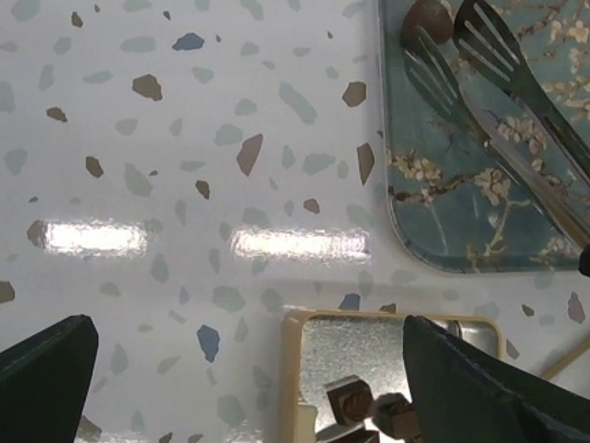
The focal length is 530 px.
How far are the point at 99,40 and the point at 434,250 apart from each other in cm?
24.4

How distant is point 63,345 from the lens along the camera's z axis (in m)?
0.122

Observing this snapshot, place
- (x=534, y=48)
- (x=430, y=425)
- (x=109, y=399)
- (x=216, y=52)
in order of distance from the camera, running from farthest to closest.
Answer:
(x=534, y=48)
(x=216, y=52)
(x=109, y=399)
(x=430, y=425)

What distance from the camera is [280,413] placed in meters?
0.309

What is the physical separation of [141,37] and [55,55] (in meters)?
0.052

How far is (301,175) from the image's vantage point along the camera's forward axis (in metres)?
0.333

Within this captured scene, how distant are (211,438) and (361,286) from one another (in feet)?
0.417

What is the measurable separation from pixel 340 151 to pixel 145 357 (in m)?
0.172

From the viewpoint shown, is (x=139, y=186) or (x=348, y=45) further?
(x=348, y=45)

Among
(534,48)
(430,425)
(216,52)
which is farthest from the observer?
(534,48)

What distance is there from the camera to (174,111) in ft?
1.057

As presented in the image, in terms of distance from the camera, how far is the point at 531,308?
35.1 centimetres

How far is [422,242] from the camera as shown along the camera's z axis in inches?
13.33

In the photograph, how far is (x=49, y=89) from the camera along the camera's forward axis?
310 mm

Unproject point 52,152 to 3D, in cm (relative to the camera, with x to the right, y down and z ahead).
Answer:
(-14.1, -4.0, 30.6)

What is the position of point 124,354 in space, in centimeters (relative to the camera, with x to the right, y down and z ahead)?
(-9.8, 7.7, 30.0)

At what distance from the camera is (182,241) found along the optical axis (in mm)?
314

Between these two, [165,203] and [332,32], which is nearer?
[165,203]

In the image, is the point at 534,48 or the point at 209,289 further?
the point at 534,48

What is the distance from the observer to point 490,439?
0.089 metres

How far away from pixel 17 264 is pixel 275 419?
17.3cm

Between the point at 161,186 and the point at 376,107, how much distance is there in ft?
0.476

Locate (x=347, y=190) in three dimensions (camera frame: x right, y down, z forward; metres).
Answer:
(0.033, -0.019, 0.337)
